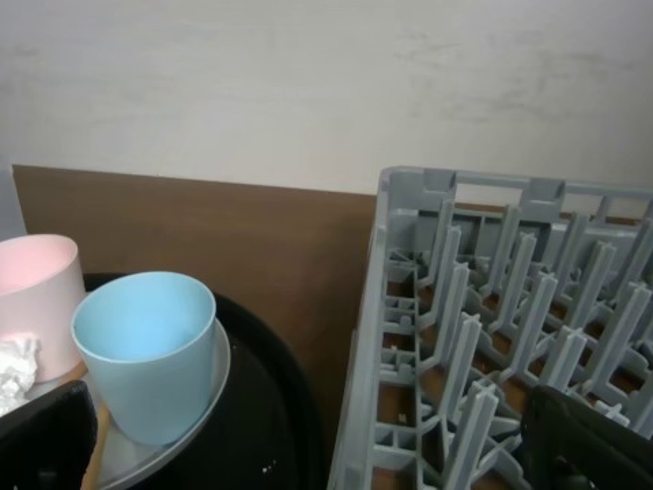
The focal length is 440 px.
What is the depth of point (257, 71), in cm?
57.4
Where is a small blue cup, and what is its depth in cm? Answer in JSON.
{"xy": [144, 320], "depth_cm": 27.8}
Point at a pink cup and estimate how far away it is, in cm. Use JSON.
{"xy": [21, 311], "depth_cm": 26.7}
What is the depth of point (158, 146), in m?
0.65
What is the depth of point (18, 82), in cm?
64.2
